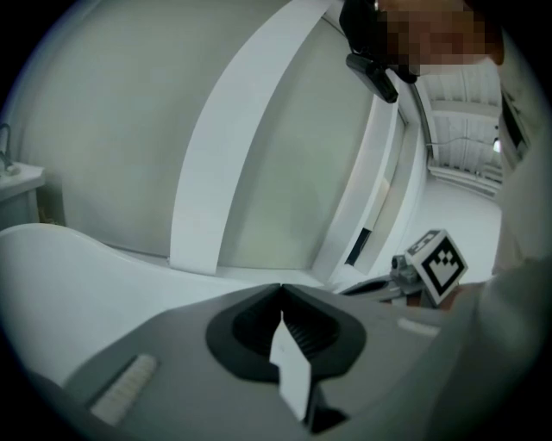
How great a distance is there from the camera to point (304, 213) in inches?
34.21

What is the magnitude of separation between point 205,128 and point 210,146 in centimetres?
6.5

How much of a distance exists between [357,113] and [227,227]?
4.152 feet

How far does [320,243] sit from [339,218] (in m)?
0.262

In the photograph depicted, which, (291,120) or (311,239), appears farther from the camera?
(311,239)

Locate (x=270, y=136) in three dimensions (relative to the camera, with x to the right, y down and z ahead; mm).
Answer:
(-46, -430, 596)

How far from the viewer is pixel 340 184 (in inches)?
36.50

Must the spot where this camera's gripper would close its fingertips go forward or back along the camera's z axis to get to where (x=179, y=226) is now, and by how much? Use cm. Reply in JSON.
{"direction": "forward", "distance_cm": 31.1}

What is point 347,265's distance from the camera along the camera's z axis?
5.174 feet

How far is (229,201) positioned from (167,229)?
0.394 m

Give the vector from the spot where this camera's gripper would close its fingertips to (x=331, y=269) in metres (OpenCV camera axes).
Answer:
(0.419, 0.347, 0.874)

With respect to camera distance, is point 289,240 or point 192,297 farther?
point 289,240

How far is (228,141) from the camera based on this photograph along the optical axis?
1.289 feet

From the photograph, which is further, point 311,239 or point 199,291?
point 311,239

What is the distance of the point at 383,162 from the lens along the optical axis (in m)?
0.786

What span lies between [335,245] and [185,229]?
1.004 m

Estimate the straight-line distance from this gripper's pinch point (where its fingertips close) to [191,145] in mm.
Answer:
485

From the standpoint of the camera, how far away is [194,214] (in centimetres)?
43.1

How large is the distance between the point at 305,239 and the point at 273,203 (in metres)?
0.400

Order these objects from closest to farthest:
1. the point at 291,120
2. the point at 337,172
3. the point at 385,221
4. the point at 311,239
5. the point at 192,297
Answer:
the point at 192,297
the point at 291,120
the point at 337,172
the point at 311,239
the point at 385,221

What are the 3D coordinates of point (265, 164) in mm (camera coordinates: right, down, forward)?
(-73, -293, 641)

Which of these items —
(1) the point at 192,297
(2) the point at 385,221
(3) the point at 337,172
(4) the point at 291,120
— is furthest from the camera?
(2) the point at 385,221

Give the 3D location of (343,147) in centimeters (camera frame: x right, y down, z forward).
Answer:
(46.8, -53.0, 81.7)

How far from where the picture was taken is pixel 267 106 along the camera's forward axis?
52.7 cm

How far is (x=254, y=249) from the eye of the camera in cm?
80.4

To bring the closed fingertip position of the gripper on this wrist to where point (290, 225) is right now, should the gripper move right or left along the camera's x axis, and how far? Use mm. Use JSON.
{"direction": "right", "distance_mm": 64}

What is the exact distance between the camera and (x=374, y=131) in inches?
31.88
